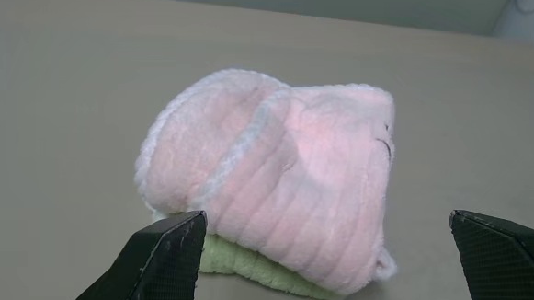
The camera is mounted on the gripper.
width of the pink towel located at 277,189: 13.3 cm.
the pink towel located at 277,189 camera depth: 18.2 cm.
